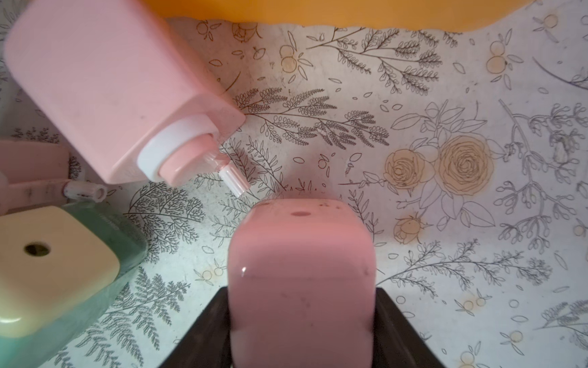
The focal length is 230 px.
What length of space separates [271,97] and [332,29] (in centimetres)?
5.9

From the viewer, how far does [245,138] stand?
160 millimetres

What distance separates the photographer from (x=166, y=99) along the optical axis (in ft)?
0.272

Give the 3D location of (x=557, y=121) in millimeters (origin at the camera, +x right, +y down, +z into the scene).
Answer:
(178, -40, 150)

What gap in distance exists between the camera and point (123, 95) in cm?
8.4

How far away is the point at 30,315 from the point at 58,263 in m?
0.022

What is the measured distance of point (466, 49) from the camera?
148 millimetres

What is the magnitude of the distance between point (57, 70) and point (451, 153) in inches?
8.32

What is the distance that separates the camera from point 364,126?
156mm

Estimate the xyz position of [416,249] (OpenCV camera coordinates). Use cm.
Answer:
(8.7, 4.3, 16.3)

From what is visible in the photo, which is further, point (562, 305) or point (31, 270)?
point (562, 305)

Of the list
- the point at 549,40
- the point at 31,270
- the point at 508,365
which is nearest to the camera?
the point at 31,270

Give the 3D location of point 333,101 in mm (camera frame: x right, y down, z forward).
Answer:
(27, -53, 155)

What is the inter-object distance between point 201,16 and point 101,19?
8.0 centimetres

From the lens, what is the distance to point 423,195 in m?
0.159

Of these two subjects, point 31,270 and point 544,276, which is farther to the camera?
point 544,276

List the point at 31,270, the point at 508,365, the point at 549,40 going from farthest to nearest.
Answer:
the point at 508,365, the point at 549,40, the point at 31,270

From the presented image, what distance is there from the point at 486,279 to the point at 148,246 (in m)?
0.244

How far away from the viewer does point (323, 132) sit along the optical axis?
157 millimetres

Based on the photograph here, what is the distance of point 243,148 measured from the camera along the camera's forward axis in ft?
0.526

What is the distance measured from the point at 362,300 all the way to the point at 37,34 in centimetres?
14.9

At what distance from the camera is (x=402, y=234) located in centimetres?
16.2
